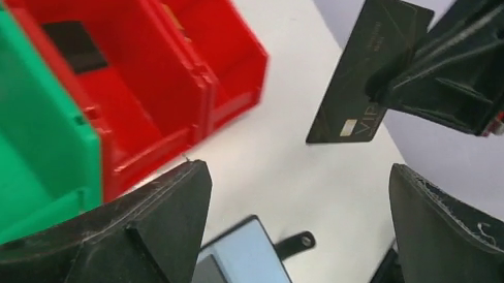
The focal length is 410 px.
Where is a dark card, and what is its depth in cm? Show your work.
Position in the image: (74, 45)
Edge pixels: (59, 22), (94, 70)
Span in pixels = sqrt((94 - 59)^2 + (70 - 22)^2) = 59 px
True span ≈ 5.0 cm
Depth = focal length * true span / span in pixels = 410 * 5.0 / 59 = 34.7 cm
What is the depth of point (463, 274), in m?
0.074
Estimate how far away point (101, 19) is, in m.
0.373
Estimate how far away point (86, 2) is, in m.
0.355
